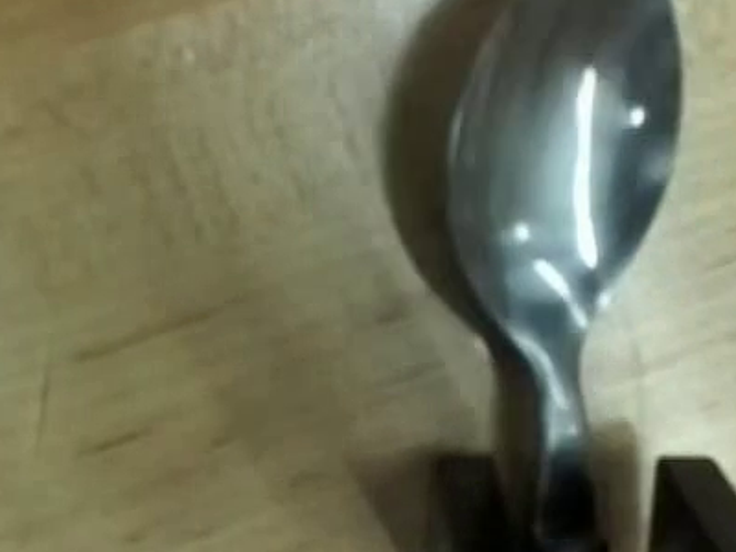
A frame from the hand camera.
(1) distance camera the spoon located at (573, 115)
Solution: That's 5.9 inches.
(2) From the viewpoint of this shot, is the spot at (19, 122) under 3 inches away? Yes or no?
Solution: no
(3) Give me the depth of the spot at (313, 126).
Solution: I'd say 6.2 inches.
(4) Range to the spot at (111, 488)?
Solution: It's roughly 6.2 inches from the lens.
(5) Quick one: depth of the spot at (473, 41)?
Solution: That's 6.4 inches.
(6) What's the z-distance of the spot at (368, 448) from the camera?
Solution: About 6.5 inches from the camera.
(7) What is the distance between the spot at (111, 488) and the spoon located at (573, 115), measured point to point?
Solution: Straight line: 2.7 inches.
(8) what is distance between the spot at (313, 126) and the spot at (510, 374)
Solution: Just about 1.5 inches.
